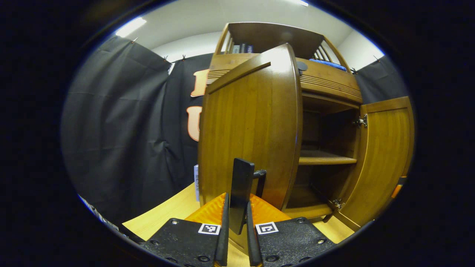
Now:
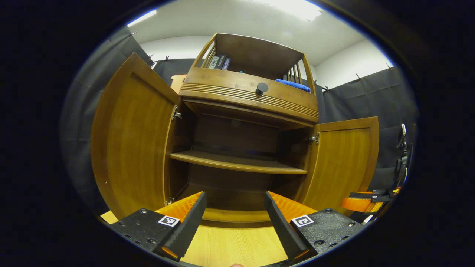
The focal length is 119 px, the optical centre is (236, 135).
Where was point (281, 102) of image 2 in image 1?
[323, 82]
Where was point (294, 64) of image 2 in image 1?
[318, 46]
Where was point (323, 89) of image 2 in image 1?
[351, 70]
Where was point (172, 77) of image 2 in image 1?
[194, 73]
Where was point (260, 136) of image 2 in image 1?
hidden
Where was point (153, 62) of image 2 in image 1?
[171, 63]
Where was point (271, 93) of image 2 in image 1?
[310, 72]
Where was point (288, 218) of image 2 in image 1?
on the gripper
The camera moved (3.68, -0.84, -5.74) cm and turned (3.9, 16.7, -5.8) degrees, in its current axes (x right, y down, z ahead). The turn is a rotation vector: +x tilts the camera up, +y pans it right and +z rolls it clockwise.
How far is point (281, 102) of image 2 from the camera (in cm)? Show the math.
Same point in image 1: (323, 82)
Lens distortion: too large to triangulate
Depth ≈ 40.1 cm
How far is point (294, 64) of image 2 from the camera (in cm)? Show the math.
Same point in image 1: (318, 46)
Lens distortion: too large to triangulate
Depth ≈ 64.1 cm
